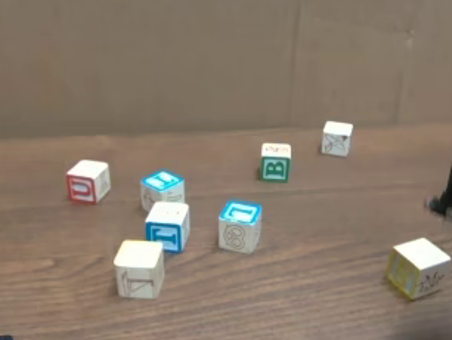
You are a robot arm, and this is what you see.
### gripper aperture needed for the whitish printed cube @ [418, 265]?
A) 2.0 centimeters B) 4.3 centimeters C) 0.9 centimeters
B

